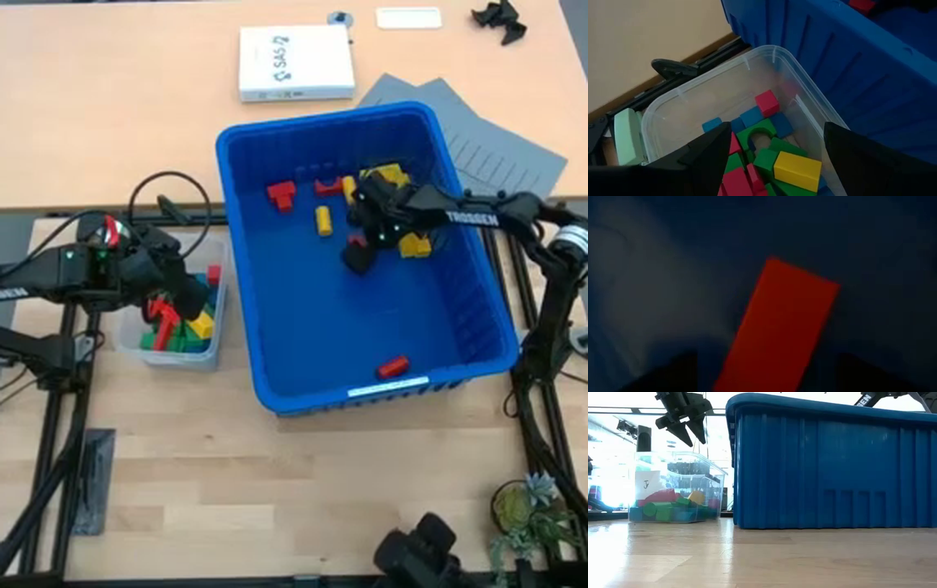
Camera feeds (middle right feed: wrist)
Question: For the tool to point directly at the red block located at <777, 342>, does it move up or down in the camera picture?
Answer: Up

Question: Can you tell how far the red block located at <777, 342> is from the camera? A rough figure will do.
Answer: 10 centimetres

